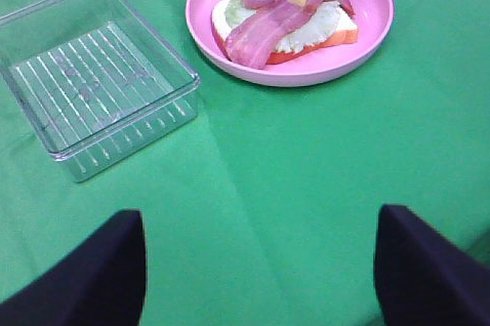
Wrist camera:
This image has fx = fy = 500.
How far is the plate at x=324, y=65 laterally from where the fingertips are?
right by 7.1 centimetres
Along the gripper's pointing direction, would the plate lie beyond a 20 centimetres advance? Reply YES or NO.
YES
